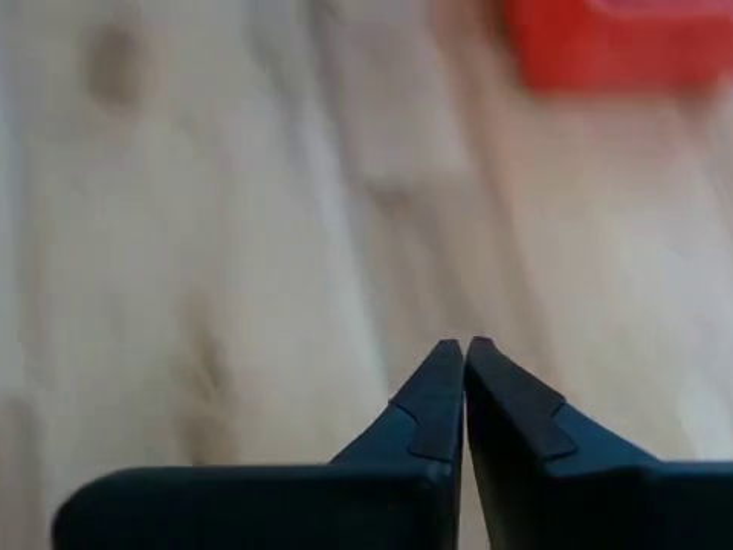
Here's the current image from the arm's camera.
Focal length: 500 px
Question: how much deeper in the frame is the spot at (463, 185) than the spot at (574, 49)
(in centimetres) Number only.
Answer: 2.4

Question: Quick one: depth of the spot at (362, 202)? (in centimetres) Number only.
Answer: 16.2

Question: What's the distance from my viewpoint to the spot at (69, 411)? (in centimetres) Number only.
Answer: 14.2

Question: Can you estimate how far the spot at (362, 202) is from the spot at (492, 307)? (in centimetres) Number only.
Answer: 5.4

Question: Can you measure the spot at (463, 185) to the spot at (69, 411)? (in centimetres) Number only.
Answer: 13.3

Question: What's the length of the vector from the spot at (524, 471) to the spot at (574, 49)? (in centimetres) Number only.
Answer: 12.9

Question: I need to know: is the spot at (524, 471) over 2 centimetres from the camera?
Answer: yes

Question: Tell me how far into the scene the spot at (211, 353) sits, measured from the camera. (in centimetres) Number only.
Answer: 14.7

